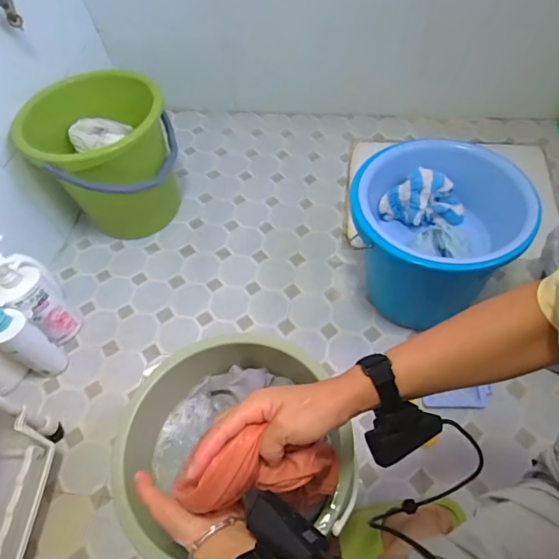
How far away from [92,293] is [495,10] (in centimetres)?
140.2

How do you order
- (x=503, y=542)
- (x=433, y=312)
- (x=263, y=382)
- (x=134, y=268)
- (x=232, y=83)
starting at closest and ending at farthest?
1. (x=503, y=542)
2. (x=263, y=382)
3. (x=433, y=312)
4. (x=134, y=268)
5. (x=232, y=83)

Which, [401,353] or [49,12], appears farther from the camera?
[49,12]

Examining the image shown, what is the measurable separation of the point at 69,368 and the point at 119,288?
0.727 feet

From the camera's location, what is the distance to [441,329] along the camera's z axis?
40.7 cm

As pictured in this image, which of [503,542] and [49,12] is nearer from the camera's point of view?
[503,542]

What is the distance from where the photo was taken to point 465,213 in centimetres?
88.3

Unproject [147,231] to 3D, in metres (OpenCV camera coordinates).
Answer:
(-0.366, -0.134, 1.227)

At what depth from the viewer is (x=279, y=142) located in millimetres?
1355

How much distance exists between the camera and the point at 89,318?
3.469ft

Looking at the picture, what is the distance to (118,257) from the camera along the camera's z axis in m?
1.145

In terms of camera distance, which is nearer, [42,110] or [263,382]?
[263,382]

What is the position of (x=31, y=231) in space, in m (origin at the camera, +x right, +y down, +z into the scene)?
(-0.629, -0.122, 1.132)

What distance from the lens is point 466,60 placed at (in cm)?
152.6

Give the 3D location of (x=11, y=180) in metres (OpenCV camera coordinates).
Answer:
(-0.624, -0.232, 1.039)

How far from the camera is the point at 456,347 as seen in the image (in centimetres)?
40.2

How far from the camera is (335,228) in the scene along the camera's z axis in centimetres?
115.4

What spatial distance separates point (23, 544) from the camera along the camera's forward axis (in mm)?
744

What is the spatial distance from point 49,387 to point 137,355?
18.8cm

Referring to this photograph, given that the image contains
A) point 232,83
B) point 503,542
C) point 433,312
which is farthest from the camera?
point 232,83

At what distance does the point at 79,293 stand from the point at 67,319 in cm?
12.2

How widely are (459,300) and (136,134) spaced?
2.638 feet

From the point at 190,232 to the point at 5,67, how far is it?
53.9 cm
